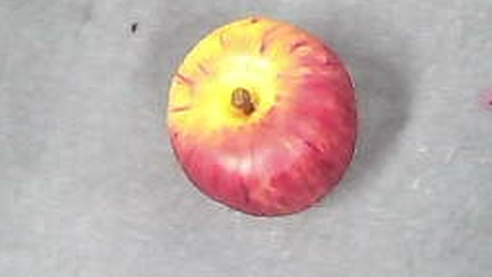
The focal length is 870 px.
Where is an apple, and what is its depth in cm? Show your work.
Pixel: (262, 119)
Edges: (263, 18), (263, 215)
Size in the image = 215 − 18 = 197 px
Real size ≈ 7.2 cm
Distance = focal length × real size ÷ size in the image = 870 × 7.2 ÷ 197 = 31.8 cm
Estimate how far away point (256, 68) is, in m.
0.312
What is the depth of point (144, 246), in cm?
36.7
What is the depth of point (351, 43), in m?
0.373
